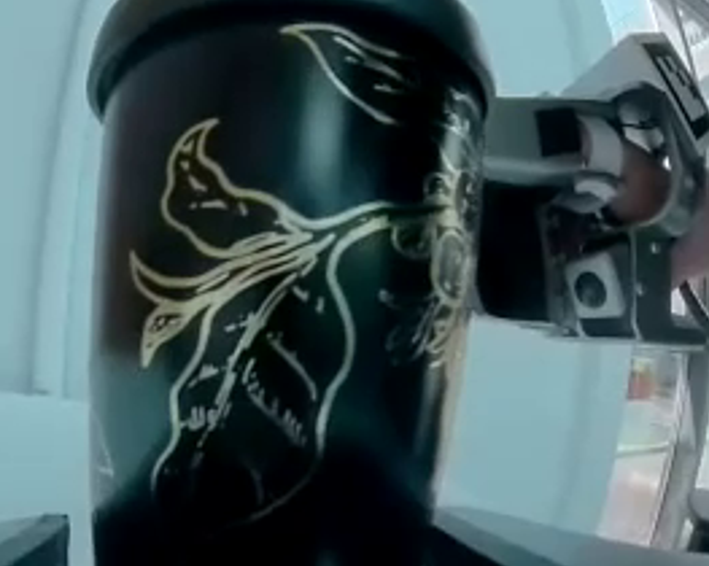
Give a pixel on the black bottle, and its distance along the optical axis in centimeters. x=281, y=365, 6.7 centimeters
